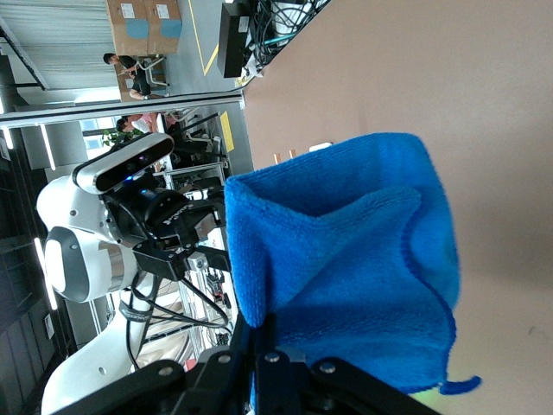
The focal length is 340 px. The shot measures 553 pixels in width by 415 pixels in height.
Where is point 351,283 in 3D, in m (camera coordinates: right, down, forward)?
(0.033, 0.034, 0.152)

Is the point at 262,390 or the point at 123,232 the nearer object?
the point at 262,390

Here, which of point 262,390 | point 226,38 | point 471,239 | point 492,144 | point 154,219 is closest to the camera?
point 262,390

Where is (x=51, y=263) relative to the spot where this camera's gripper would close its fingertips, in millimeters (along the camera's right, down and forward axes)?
(-310, 17, 304)

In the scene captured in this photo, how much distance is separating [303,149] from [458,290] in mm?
919

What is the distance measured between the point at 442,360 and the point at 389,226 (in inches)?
2.72

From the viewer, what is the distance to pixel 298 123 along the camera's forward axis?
1042mm

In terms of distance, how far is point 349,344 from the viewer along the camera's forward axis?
15.2 centimetres

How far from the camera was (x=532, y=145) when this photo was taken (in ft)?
1.51

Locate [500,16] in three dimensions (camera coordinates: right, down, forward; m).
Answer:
(0.309, -0.267, 0.461)

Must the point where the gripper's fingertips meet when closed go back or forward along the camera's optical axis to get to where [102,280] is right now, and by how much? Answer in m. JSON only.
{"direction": "forward", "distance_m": 0.315}

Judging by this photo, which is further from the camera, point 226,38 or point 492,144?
point 226,38

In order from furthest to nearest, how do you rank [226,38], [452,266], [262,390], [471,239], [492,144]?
[226,38], [471,239], [492,144], [452,266], [262,390]

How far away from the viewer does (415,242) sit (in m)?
0.15

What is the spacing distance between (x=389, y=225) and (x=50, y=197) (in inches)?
16.71

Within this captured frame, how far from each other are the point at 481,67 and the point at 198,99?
42.30 inches

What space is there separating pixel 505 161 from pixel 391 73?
279 mm

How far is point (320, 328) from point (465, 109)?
526 millimetres

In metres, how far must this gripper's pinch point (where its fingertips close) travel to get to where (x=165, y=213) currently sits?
0.25

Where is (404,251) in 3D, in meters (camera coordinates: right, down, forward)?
(0.058, 0.019, 0.153)

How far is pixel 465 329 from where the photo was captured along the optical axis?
2.058 feet

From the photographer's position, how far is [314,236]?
140 mm

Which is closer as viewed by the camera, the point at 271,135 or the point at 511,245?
the point at 511,245

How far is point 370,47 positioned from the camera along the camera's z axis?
0.70 metres

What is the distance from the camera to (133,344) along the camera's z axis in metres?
0.60

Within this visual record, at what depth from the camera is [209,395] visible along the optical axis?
9.0 centimetres

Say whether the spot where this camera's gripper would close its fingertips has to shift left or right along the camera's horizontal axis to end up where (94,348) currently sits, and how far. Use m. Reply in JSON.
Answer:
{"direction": "left", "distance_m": 0.330}
